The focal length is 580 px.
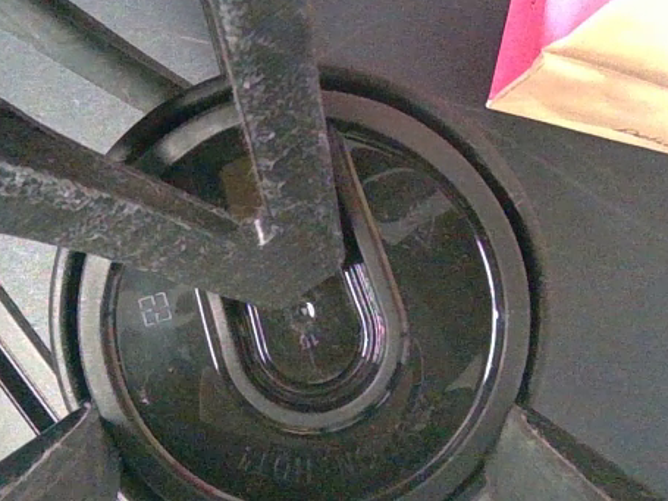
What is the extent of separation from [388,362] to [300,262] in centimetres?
2.7

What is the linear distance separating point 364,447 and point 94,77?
0.095 metres

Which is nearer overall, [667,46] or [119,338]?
[119,338]

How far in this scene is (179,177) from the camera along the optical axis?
0.094m

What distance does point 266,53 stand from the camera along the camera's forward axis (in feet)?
0.199

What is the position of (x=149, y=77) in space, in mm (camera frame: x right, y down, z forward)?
(-41, -39, 124)

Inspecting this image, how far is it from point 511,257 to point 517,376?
2.0cm

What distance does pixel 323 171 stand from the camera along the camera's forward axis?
0.242ft

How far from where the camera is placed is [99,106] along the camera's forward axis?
207mm

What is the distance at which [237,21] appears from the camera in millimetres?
57

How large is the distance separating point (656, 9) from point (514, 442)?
0.098m

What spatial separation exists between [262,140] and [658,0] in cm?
10.2

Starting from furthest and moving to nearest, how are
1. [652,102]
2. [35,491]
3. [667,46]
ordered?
[652,102], [667,46], [35,491]

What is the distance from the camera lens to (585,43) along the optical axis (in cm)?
14.9

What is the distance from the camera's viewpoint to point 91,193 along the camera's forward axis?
62mm

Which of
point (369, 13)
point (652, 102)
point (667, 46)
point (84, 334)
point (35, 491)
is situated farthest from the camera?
point (369, 13)

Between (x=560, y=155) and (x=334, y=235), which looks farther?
(x=560, y=155)

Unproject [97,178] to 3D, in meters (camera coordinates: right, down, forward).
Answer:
(-0.027, -0.008, 0.064)

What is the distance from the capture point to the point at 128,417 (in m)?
0.092

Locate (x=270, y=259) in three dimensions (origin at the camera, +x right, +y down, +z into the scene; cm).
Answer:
(-0.9, 0.1, 7.9)

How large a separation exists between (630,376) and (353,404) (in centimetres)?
15.8

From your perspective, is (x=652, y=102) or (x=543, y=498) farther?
(x=652, y=102)

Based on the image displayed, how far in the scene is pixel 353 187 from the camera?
0.095m
